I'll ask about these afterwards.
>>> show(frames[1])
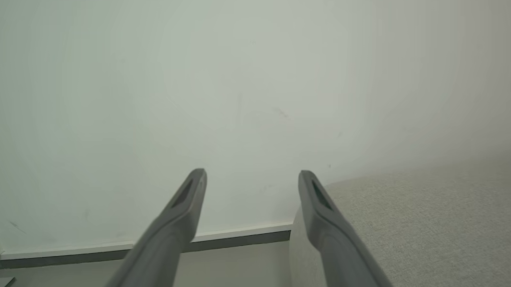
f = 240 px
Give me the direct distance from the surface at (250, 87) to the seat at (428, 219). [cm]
46.0 centimeters

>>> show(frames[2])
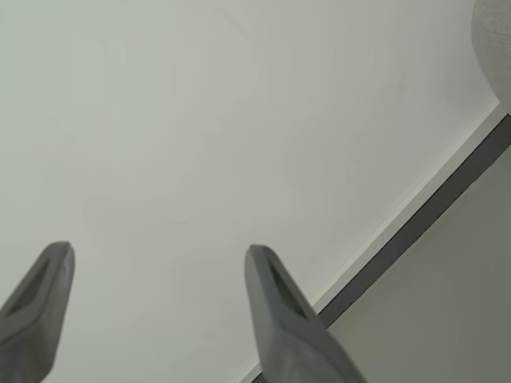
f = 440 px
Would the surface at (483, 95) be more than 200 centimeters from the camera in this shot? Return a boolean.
false

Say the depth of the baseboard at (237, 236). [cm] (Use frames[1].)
73.3 centimeters

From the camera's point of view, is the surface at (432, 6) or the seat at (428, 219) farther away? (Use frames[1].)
the surface at (432, 6)

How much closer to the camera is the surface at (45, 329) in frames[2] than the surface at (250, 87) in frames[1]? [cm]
52.8 centimeters

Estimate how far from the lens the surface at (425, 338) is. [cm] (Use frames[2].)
71.2 centimeters

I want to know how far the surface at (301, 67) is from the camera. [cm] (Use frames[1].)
59.4 centimeters

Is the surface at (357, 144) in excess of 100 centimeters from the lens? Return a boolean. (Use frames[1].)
false

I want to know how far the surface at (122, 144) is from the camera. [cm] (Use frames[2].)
67.7 centimeters

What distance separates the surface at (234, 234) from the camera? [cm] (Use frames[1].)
73.5 centimeters

